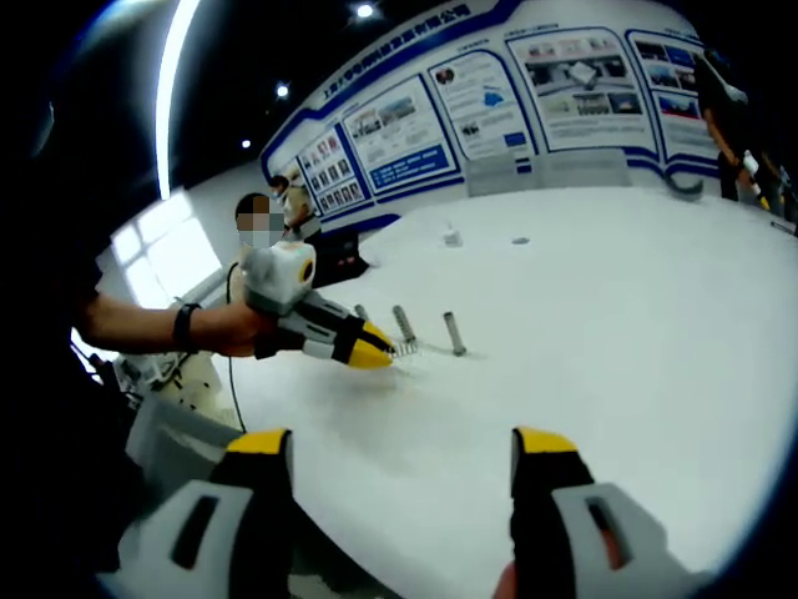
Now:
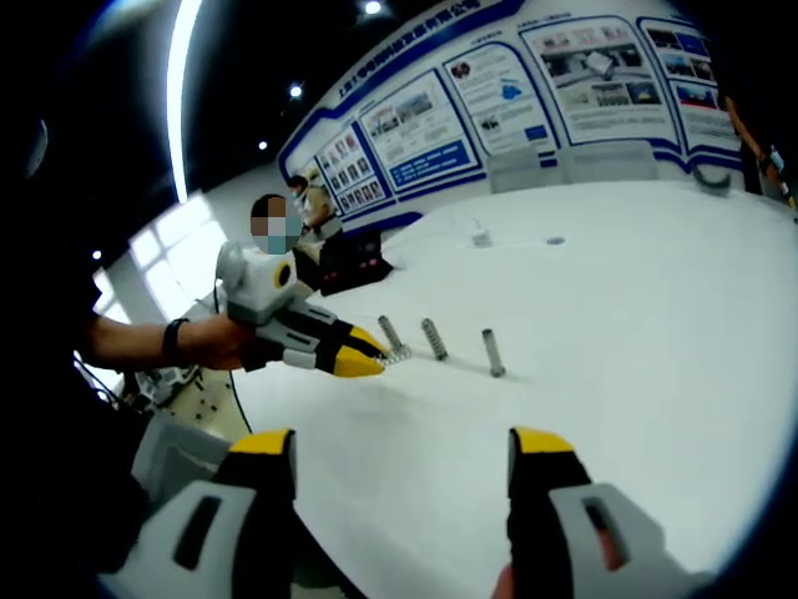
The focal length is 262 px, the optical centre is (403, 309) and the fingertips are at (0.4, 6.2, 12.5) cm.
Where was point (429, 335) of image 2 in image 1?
[399, 319]
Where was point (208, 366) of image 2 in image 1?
[220, 352]
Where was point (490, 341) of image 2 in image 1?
[451, 323]
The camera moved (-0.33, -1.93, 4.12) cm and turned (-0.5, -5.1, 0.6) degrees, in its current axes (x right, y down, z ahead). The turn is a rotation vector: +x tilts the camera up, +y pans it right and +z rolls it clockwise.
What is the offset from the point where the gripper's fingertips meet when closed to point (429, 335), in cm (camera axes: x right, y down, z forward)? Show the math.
Same point in image 1: (399, 319)
Lens distortion: small
Without the rotation = (399, 319) rotated by (0.5, 5.1, -0.6) degrees = (422, 317)
Disparity in y = 317 - 335 = -18 px
Pixels from centre = 317 - 309 = 8 px
Depth = (focal length * move down - pixels from centre * move ahead) / disparity = (262 * (-1.93) - 8 * 4.12) / (-18) = (-505.66 - 32.96) / (-18) = -538.62 / (-18) = 29.9 cm
Right of the camera = (x - centre x) * depth / focal length = (429 - 403) * 29.9 / 262 = 3.0 cm
Down from the camera = (y - centre y) * depth / focal length = (335 - 309) * 29.9 / 262 = 3.0 cm
Offset = (right, down, depth) - fingertips = (3.0, 3.0, 29.9) - (0.4, 6.2, 12.5) = (2.6, -3.2, 17.4) cm
Between the fingers? no
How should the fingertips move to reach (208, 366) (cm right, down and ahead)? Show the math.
Same point in image 1: (220, 352)
Lens distortion: too large to triangulate
Estimated depth ≈ 23.5 cm
Right of the camera ≈ -22.3 cm
Down from the camera ≈ 6.5 cm
Offset = (right, down, depth) - fingertips = (-22.3, 6.5, 23.5) - (0.4, 6.2, 12.5) = (-22.7, 0.3, 11.0) cm
Between the fingers? no
